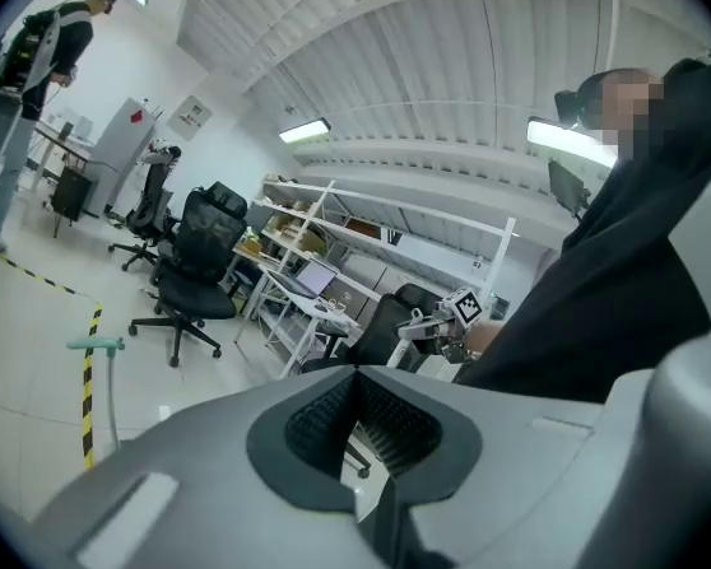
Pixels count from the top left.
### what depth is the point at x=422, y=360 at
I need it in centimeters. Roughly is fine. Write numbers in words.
One hundred seventeen centimetres

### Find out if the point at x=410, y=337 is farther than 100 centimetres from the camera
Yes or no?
No

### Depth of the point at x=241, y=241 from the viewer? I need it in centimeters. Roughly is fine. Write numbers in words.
Two hundred ten centimetres

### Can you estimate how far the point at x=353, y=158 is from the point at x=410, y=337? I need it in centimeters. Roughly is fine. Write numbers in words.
Three hundred sixty-three centimetres

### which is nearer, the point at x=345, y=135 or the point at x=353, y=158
The point at x=345, y=135

